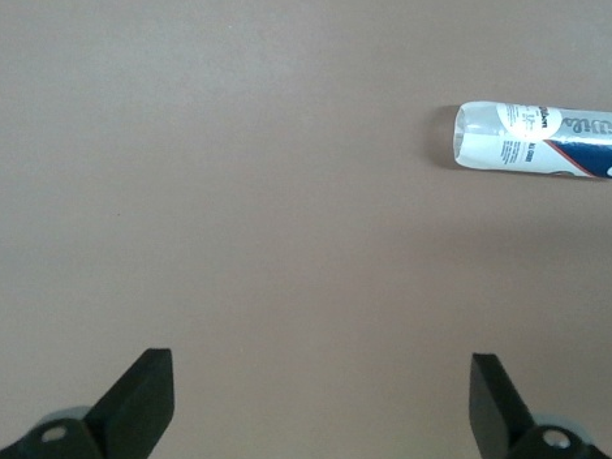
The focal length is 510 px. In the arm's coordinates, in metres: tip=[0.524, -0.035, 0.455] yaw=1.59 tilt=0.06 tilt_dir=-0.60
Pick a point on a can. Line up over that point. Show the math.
Can: pixel (499, 136)
Going straight down, the gripper lands at: (358, 191)
Error right in the picture ≈ 0.152 m
Error up in the picture ≈ 0.066 m
Picture right, in the arm's axes = (cos(yaw), sin(yaw)) = (cos(1.59), sin(1.59)) = (-0.019, 1.000)
Picture up, in the arm's axes = (-sin(yaw), cos(yaw)) = (-1.000, -0.019)
Move = error right × picture right + error up × picture up = 0.152 × (-0.019, 1.000) + 0.066 × (-1.000, -0.019) = (-0.069, 0.151) m
Target = tip + move = (0.524, -0.035) + (-0.069, 0.151) = (0.455, 0.116) m
Length of the move = √((-0.069)² + 0.151²) = 0.166 m
Already lined up (within 0.02 m)? 0.166 ≥ 0.02, so no
